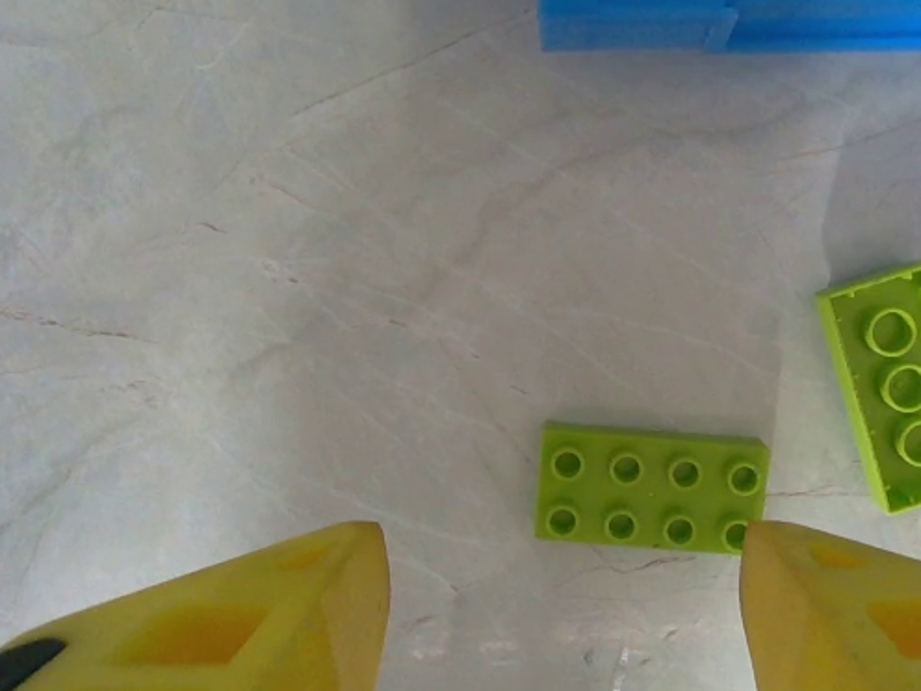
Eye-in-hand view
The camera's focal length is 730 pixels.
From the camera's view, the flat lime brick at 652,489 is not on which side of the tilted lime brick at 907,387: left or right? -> right
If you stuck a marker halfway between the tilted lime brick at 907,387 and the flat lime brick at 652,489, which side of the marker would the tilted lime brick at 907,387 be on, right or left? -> right
